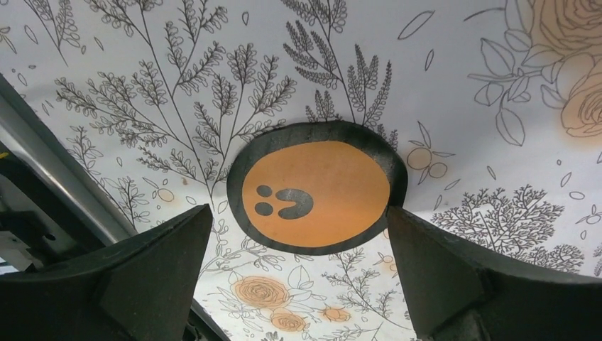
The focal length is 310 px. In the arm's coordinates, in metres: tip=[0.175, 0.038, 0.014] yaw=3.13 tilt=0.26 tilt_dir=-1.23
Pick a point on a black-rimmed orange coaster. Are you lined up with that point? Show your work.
Black-rimmed orange coaster: at (319, 174)
Where the gripper would land: (299, 202)
Offset right in the image ≈ 0.010 m
Offset up in the image ≈ 0.018 m
Image right, in the arm's axes = (cos(yaw), sin(yaw)) = (cos(3.13), sin(3.13)) = (-1.000, 0.012)
Image up, in the arm's axes = (-sin(yaw), cos(yaw)) = (-0.012, -1.000)
Move = offset right × image right + offset up × image up = 0.010 × (-1.000, 0.012) + 0.018 × (-0.012, -1.000) = (-0.010, -0.018) m
Target = tip + move = (0.175, 0.038) + (-0.010, -0.018) = (0.165, 0.020) m
Distance to move = √((-0.010)² + (-0.018)²) = 0.021 m
Lined up (within 0.02 m)? 0.021 ≥ 0.02, so no
